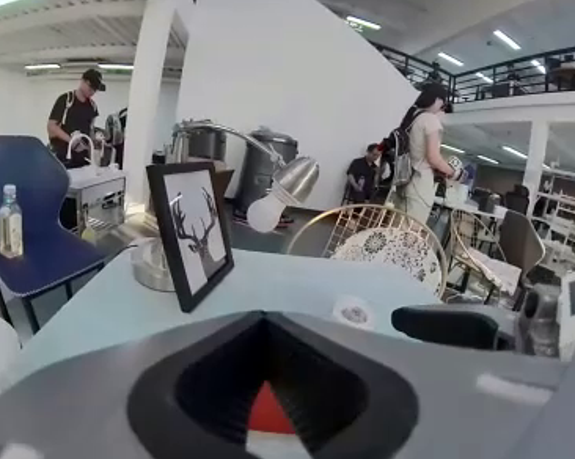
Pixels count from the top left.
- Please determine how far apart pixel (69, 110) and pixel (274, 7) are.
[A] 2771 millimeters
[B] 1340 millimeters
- A
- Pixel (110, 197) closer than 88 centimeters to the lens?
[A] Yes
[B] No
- B
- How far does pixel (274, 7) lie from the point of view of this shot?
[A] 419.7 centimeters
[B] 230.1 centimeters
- B
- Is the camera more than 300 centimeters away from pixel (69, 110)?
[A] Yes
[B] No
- B
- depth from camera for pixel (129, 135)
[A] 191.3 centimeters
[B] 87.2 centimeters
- A
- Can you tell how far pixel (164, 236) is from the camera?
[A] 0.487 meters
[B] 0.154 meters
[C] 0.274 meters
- C
